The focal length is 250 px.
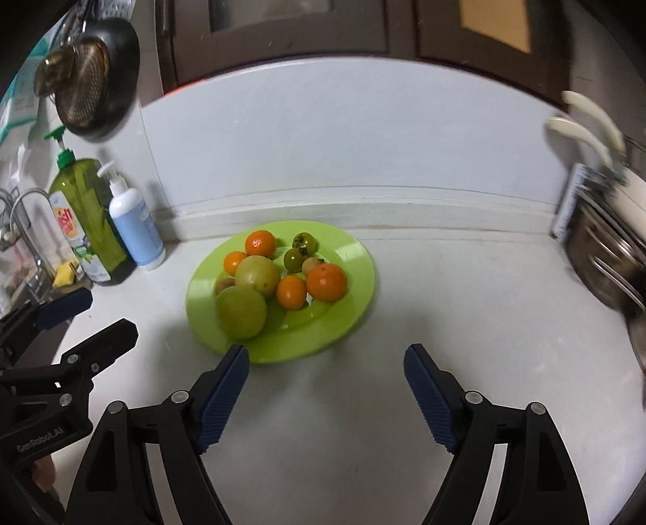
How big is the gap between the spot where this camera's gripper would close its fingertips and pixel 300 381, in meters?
0.10

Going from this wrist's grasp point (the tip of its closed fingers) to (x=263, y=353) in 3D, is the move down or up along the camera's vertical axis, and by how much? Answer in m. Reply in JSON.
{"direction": "down", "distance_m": 0.031}

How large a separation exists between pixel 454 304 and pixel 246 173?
1.071 feet

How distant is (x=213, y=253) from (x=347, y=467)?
29.9 centimetres

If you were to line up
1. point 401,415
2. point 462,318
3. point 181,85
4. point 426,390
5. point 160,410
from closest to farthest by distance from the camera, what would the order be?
point 160,410
point 426,390
point 401,415
point 462,318
point 181,85

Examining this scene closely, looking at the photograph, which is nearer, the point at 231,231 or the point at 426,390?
the point at 426,390

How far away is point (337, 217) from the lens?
36.0 cm

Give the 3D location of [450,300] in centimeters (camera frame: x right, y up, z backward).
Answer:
(14.2, -2.6, -26.0)

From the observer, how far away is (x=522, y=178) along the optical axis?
0.978 feet

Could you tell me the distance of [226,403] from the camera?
0.268 feet

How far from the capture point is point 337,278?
24.4 cm

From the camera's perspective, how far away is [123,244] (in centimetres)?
30.9

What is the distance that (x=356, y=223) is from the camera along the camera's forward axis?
1.204 feet

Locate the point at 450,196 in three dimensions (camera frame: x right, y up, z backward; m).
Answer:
(0.191, 0.125, -0.336)

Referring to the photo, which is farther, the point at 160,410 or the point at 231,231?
the point at 231,231

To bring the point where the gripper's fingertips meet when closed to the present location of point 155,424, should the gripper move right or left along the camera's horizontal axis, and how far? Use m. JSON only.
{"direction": "left", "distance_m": 0.058}

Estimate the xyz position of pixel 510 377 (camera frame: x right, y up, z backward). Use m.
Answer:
(0.181, -0.098, -0.181)

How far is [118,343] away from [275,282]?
168mm

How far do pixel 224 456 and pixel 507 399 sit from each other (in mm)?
256

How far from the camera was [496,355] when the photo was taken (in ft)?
0.66

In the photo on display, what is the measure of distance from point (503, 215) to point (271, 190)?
1.255 feet

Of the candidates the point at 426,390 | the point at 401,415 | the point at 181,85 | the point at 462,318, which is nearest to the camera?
the point at 426,390

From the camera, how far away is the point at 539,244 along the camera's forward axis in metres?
0.33

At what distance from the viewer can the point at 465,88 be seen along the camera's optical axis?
22.0 cm

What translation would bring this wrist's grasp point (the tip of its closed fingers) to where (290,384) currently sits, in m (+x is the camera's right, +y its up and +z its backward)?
(-0.033, -0.058, -0.075)

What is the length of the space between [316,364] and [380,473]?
115 millimetres

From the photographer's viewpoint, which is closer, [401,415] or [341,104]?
[401,415]
